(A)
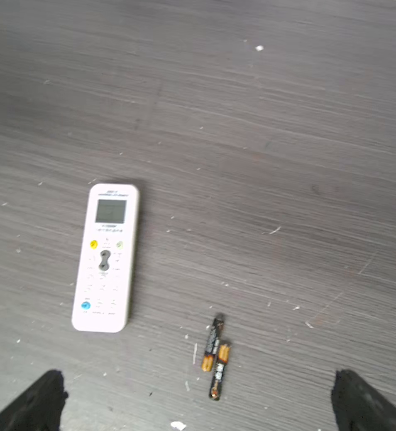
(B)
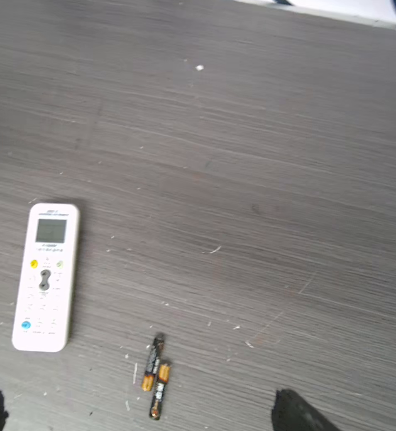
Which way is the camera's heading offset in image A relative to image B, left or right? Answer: left
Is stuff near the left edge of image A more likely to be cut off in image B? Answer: yes
